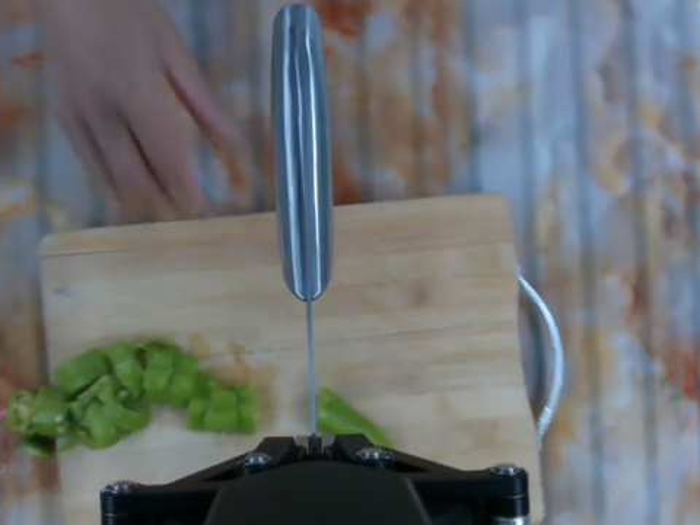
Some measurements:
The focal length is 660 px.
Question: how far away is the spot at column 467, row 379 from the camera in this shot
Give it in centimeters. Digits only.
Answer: 47.2

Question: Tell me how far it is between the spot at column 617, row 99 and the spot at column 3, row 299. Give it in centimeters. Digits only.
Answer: 48.1

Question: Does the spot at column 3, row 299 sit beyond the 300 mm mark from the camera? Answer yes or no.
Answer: Yes

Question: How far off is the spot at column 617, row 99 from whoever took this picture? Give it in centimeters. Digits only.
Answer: 50.8

